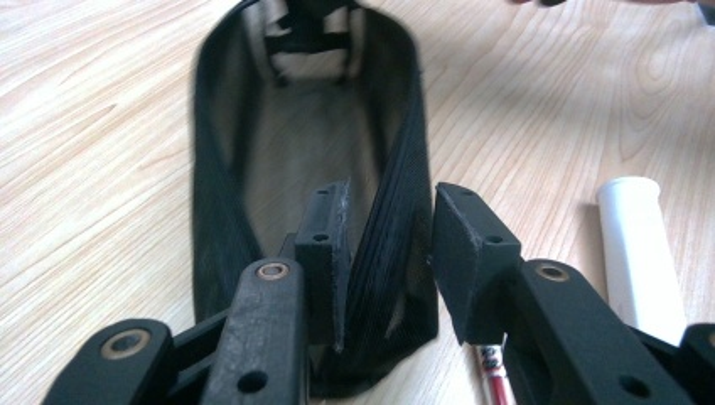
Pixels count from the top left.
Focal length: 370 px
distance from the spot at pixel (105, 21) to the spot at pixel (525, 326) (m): 0.356
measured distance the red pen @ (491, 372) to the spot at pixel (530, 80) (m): 0.204
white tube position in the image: (641, 253)
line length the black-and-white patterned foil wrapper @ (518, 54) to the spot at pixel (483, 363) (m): no black-and-white patterned foil wrapper in view
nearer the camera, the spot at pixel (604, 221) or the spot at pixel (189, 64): spot at pixel (604, 221)
